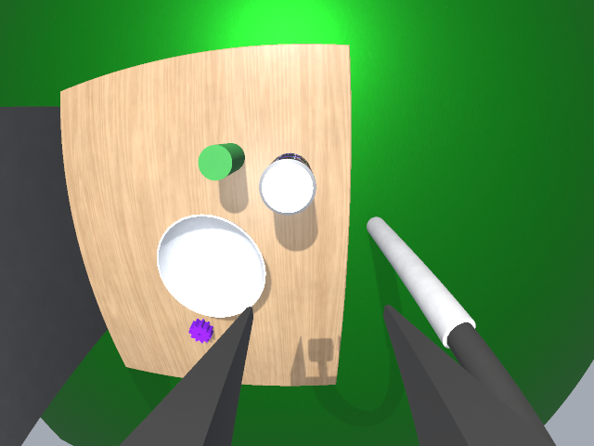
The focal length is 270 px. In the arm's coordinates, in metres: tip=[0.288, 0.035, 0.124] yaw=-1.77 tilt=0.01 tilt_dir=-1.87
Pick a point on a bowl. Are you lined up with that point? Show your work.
Bowl: pixel (211, 266)
Going straight down, the gripper lands at: (306, 204)
Offset right in the picture ≈ -0.164 m
Offset up in the picture ≈ -0.140 m
Picture right, in the arm's axes = (cos(yaw), sin(yaw)) = (cos(-1.77), sin(-1.77)) = (-0.198, -0.980)
Picture up, in the arm's axes = (-sin(yaw), cos(yaw)) = (0.980, -0.198)
Move = offset right × picture right + offset up × picture up = -0.164 × (-0.198, -0.980) + (-0.140) × (0.980, -0.198) = (-0.105, 0.188) m
New position = tip + move = (0.288, 0.035) + (-0.105, 0.188) = (0.183, 0.223) m
Length of the move = √((-0.105)² + 0.188²) = 0.215 m
Lined up (within 0.02 m)? 0.215 ≥ 0.02, so no
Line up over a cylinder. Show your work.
Cylinder: pixel (220, 161)
Going straight down, the gripper lands at: (306, 204)
Offset right in the picture ≈ -0.107 m
Offset up in the picture ≈ 0.050 m
Picture right, in the arm's axes = (cos(yaw), sin(yaw)) = (cos(-1.77), sin(-1.77)) = (-0.198, -0.980)
Picture up, in the arm's axes = (-sin(yaw), cos(yaw)) = (0.980, -0.198)
Move = offset right × picture right + offset up × picture up = -0.107 × (-0.198, -0.980) + 0.050 × (0.980, -0.198) = (0.070, 0.095) m
New position = tip + move = (0.288, 0.035) + (0.070, 0.095) = (0.358, 0.130) m
Length of the move = √(0.070² + 0.095²) = 0.118 m
Lined up already (within 0.02 m)? 0.118 ≥ 0.02, so no
